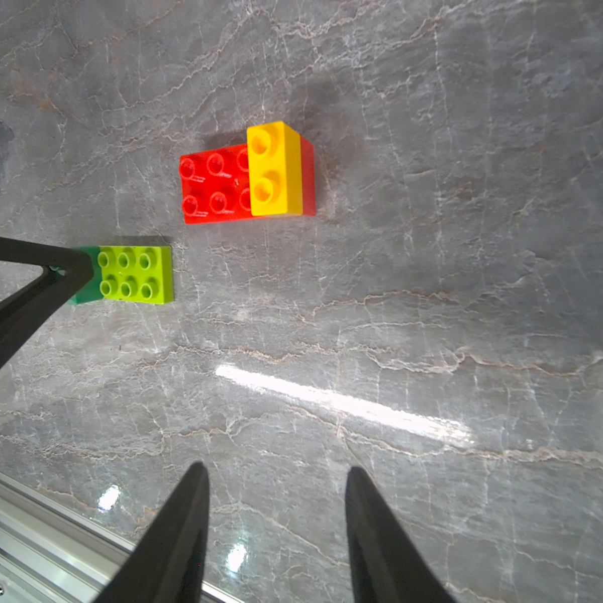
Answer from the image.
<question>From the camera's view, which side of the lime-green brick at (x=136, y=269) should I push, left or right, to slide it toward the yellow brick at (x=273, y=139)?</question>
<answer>left</answer>
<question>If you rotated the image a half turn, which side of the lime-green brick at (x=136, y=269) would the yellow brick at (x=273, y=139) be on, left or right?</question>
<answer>left</answer>
